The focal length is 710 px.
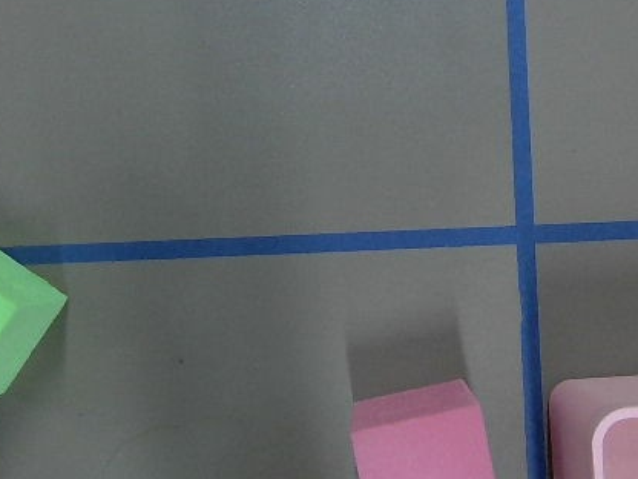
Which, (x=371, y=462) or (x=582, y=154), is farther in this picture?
(x=582, y=154)

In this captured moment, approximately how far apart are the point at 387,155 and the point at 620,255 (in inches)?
5.43

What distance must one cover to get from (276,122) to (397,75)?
7.1 centimetres

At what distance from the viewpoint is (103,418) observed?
0.392 metres

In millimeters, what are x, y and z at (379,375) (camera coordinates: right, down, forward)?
(33, 73, 383)

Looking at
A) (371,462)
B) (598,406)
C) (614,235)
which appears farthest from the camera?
(614,235)

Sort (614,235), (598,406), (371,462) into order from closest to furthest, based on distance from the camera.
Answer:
(598,406) → (371,462) → (614,235)

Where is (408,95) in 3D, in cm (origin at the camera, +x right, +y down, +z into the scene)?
(4.9, -7.8, 38.1)

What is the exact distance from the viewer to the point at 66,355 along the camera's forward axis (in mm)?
392

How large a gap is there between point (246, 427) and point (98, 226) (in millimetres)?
134

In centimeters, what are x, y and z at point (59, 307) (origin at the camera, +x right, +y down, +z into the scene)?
(-13.7, 3.6, 38.8)

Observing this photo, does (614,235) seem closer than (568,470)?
No

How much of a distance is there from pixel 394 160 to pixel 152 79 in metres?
0.139

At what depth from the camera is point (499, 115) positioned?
1.240ft

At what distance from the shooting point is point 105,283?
39.1cm

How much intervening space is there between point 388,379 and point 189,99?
0.612 ft

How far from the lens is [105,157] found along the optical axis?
0.391 m

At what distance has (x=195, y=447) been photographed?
0.389 metres

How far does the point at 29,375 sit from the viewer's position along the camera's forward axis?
0.393 meters

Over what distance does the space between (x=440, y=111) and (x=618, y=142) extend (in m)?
0.099

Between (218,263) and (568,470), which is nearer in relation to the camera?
(568,470)

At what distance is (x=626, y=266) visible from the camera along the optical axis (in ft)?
1.229

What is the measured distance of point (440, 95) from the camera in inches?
14.95
